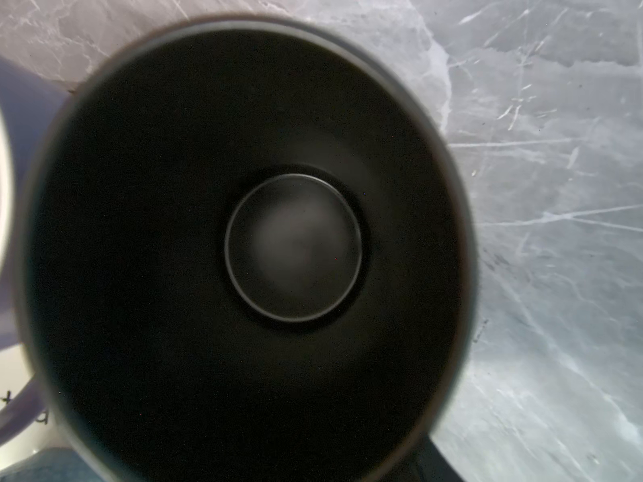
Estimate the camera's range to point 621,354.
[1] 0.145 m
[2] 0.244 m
[1]
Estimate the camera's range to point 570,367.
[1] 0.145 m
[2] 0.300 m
[1]
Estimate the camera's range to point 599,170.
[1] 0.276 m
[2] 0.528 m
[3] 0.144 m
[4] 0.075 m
[3]
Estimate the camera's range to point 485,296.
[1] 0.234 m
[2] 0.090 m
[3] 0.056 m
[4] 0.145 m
[4]
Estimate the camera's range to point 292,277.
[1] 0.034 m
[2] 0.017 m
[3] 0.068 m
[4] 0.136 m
[4]
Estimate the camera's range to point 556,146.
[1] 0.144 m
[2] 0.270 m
[1]
